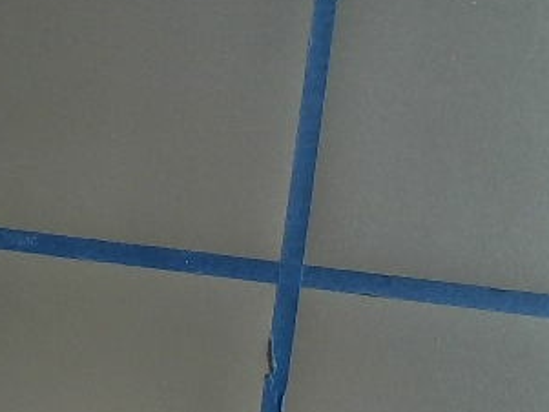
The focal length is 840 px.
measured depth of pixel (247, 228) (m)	0.38
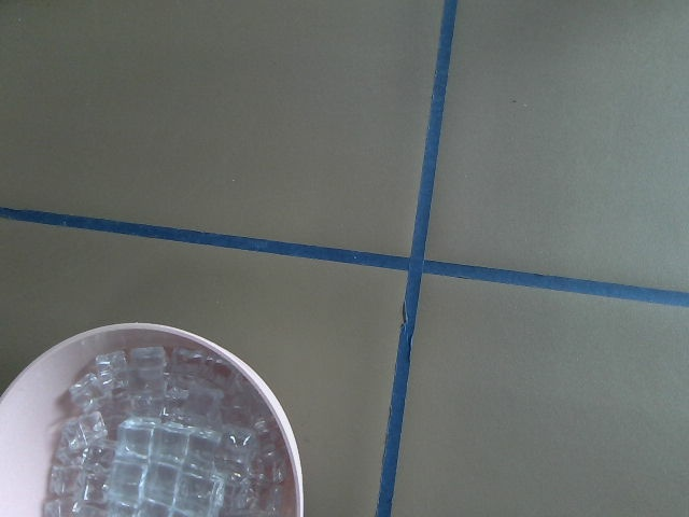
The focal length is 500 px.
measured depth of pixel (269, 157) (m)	0.40
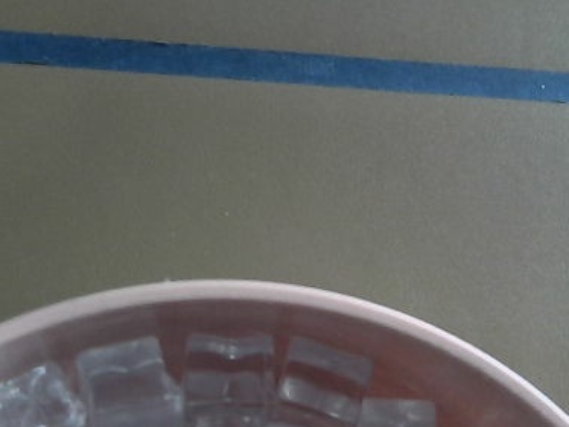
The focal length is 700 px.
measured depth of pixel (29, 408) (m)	0.17
